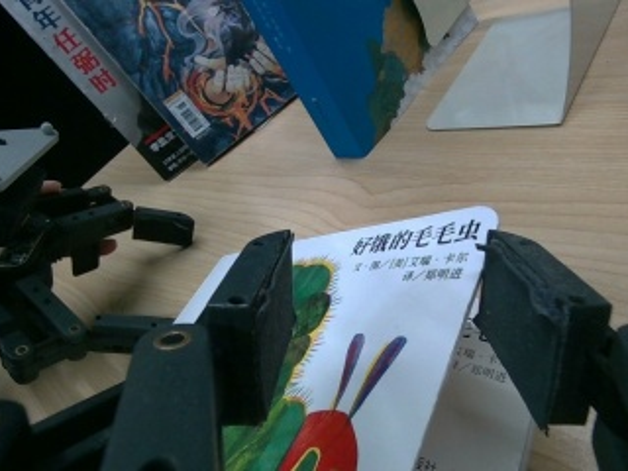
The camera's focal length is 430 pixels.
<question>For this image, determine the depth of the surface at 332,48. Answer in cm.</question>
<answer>24.7</answer>
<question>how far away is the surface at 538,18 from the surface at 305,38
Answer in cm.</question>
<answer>17.7</answer>
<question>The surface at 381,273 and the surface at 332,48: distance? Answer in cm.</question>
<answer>16.2</answer>
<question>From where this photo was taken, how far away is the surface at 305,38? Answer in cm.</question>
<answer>23.4</answer>
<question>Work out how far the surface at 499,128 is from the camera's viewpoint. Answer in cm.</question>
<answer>23.4</answer>
